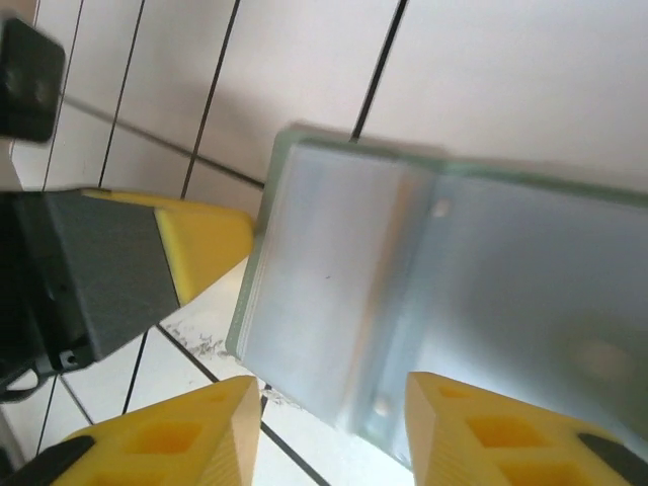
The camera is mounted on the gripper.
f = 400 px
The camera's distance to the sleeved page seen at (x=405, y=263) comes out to 14.2 centimetres.
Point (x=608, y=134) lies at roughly 11.0 centimetres from the camera.
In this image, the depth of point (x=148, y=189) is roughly 24.6 centimetres.
